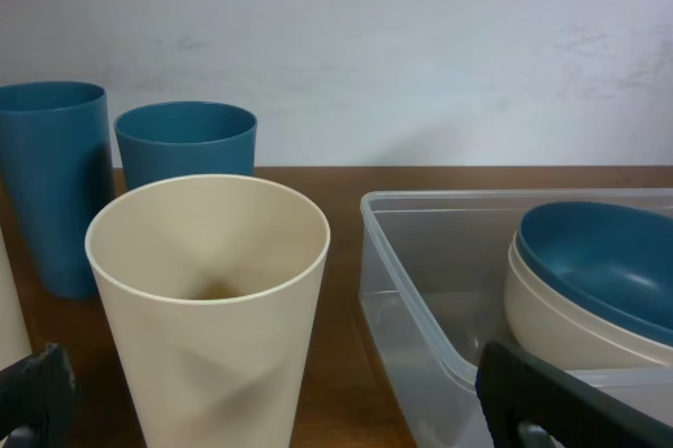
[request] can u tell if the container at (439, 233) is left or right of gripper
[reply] Right
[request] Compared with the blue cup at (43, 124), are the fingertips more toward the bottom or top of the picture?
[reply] Bottom
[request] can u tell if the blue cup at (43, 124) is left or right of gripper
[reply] Left
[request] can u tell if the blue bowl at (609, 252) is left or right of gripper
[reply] Right
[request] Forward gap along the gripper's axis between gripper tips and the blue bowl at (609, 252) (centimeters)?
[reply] 23.9cm
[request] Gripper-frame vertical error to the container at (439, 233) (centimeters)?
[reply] 9.9cm down
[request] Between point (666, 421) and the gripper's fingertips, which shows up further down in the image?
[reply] Point (666, 421)
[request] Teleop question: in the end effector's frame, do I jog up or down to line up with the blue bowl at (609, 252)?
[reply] Down
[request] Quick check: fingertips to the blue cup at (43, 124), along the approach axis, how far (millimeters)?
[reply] 207mm
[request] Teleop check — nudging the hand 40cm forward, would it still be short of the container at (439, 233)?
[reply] Nope
